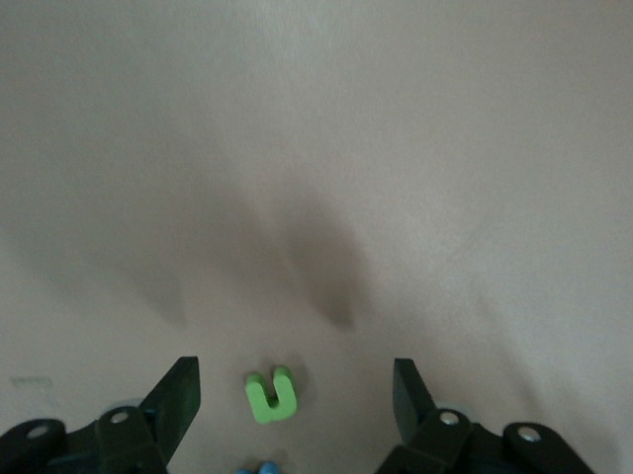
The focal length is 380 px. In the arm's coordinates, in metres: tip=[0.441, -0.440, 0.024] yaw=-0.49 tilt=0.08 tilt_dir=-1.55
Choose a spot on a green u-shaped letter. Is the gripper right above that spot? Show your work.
Green u-shaped letter: pixel (272, 395)
Spot straight below the gripper: (296, 353)
Gap right in the image: about -0.014 m
Gap up in the image: about -0.023 m
Image right, in the arm's axes = (cos(yaw), sin(yaw)) = (cos(-0.49), sin(-0.49)) = (0.882, -0.471)
Image up, in the arm's axes = (-sin(yaw), cos(yaw)) = (0.471, 0.882)
Move = gap right * image right + gap up * image up = -0.014 * (0.882, -0.471) + (-0.023) * (0.471, 0.882) = (-0.023, -0.014) m
Target = tip + move = (0.441, -0.440) + (-0.023, -0.014) = (0.418, -0.454) m
Distance to move = sqrt((-0.023)^2 + (-0.014)^2) = 0.027 m
Lined up (within 0.02 m)? 0.027 >= 0.02, so no
